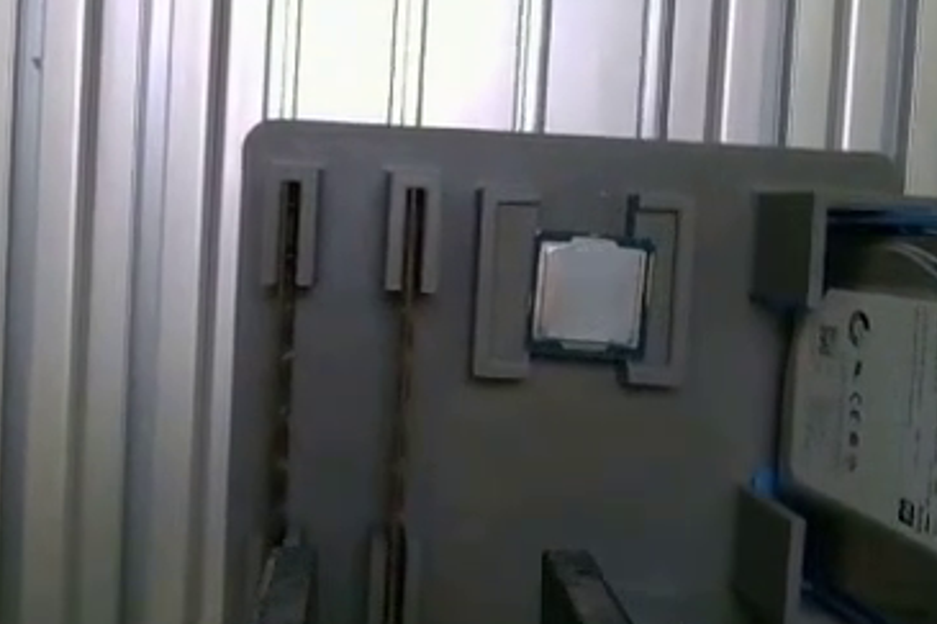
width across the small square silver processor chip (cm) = 3.3
